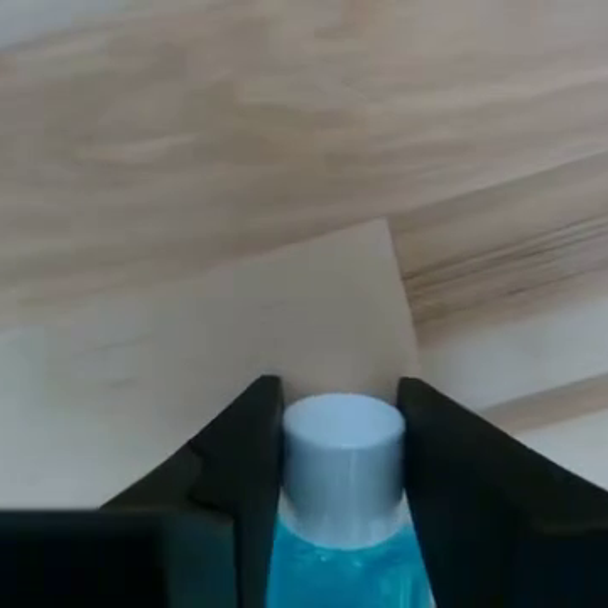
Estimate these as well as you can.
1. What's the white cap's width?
19 millimetres
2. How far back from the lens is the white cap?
88 millimetres
